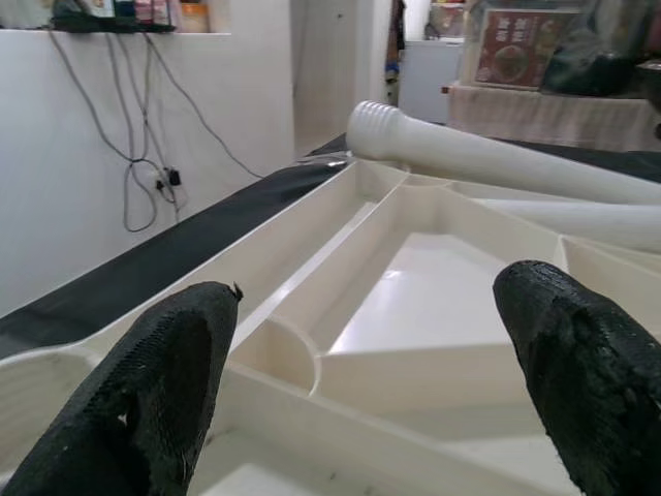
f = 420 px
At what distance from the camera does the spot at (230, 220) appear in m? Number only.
0.35

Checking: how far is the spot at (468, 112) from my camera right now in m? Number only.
1.13

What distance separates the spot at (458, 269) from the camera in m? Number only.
0.27

